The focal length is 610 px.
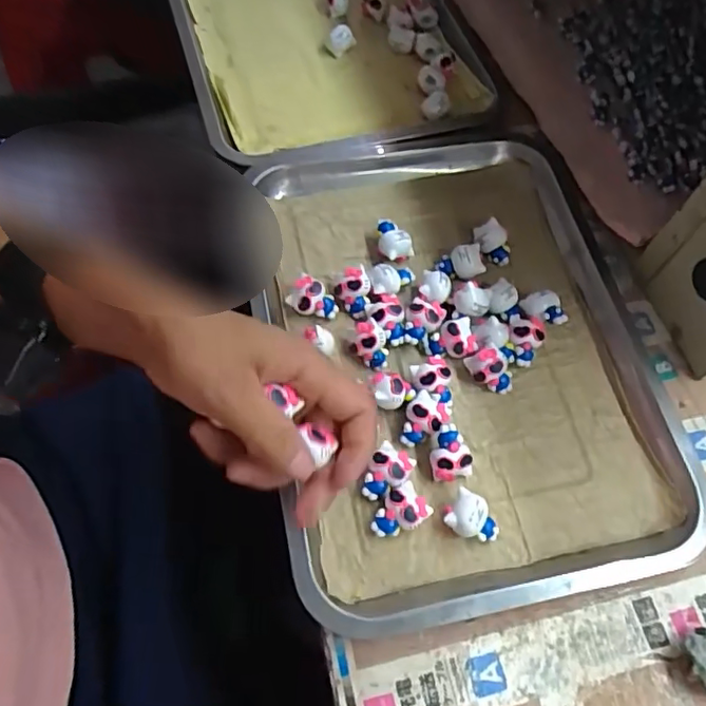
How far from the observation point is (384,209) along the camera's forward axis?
0.481 meters

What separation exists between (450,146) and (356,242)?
4.74 inches

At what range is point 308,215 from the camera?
1.553ft

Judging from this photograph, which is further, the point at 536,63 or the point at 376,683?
the point at 536,63

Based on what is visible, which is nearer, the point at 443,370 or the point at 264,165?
the point at 443,370

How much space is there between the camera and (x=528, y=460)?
39.5cm

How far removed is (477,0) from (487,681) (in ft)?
2.384

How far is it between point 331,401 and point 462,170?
281 mm

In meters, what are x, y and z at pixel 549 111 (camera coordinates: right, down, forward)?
(0.181, -0.223, 0.556)

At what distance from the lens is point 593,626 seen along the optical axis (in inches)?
13.99

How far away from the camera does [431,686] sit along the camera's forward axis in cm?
33.5

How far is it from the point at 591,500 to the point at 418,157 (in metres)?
0.294

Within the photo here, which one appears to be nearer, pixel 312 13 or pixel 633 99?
pixel 633 99

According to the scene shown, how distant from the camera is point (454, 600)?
1.108 feet

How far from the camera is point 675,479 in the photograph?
1.278 ft

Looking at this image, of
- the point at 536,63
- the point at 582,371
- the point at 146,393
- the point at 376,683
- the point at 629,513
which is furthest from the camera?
the point at 536,63

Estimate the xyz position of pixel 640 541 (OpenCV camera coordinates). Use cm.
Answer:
(17.5, 11.5, 36.8)

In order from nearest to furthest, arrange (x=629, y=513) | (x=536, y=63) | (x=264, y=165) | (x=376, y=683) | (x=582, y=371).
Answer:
(x=376, y=683) → (x=629, y=513) → (x=582, y=371) → (x=264, y=165) → (x=536, y=63)

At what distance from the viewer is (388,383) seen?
39.2 centimetres

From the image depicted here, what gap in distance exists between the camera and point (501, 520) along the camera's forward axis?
377mm

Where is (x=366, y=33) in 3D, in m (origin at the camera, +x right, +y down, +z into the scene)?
(0.013, -0.308, 0.581)

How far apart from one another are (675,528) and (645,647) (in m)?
0.072

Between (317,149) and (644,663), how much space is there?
42.1 centimetres
